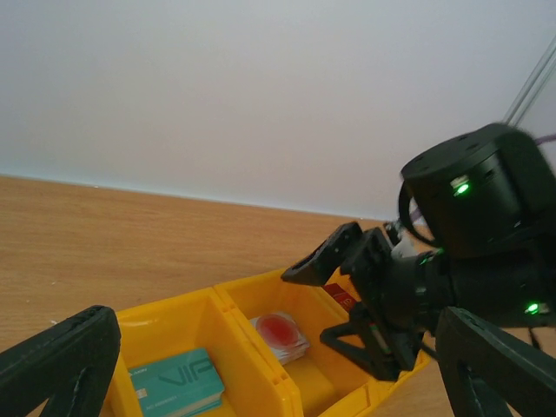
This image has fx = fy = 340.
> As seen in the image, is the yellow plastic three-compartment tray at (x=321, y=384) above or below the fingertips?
below
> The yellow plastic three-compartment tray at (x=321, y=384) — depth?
39.1 centimetres
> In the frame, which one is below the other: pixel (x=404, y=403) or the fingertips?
pixel (x=404, y=403)
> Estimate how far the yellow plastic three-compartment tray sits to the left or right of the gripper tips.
right: 5.0 centimetres
